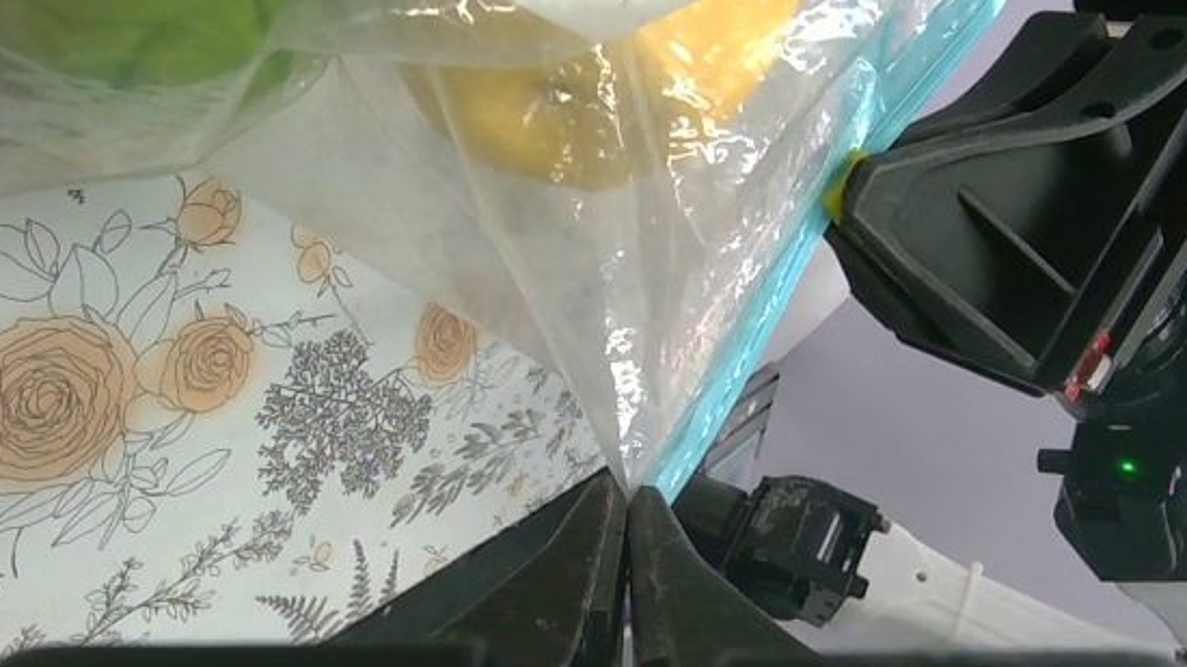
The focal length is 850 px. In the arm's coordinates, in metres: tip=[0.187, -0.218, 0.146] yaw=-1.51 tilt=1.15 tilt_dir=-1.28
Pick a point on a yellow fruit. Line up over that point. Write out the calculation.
Yellow fruit: pixel (594, 119)
Where the gripper would land: (110, 324)
Error right in the picture ≈ 0.021 m
Error up in the picture ≈ 0.059 m
Picture right, in the arm's axes = (cos(yaw), sin(yaw)) = (cos(-1.51), sin(-1.51)) = (0.061, -0.998)
Picture up, in the arm's axes = (-sin(yaw), cos(yaw)) = (0.998, 0.061)
Move = error right · picture right + error up · picture up = 0.021 · (0.061, -0.998) + 0.059 · (0.998, 0.061) = (0.060, -0.017) m
New position = tip + move = (0.187, -0.218) + (0.060, -0.017) = (0.247, -0.235) m
Distance to move = √(0.060² + (-0.017)²) = 0.062 m
Lined up before moving (within 0.02 m)? 0.062 ≥ 0.02, so no
